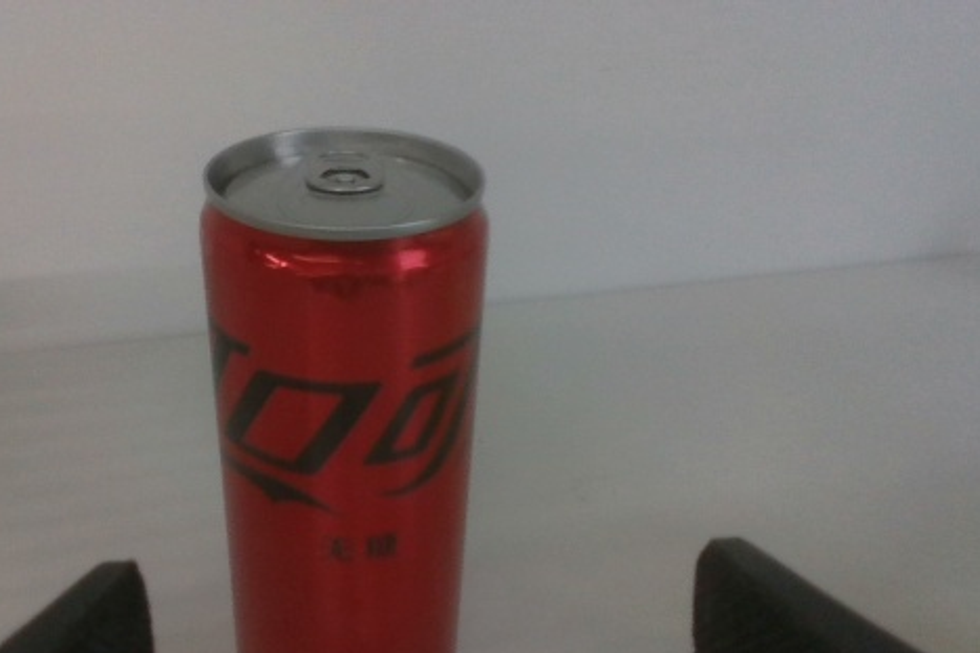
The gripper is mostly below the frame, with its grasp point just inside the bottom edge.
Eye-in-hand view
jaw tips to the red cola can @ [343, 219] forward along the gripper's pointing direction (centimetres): 7
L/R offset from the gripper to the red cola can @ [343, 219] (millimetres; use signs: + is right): -13
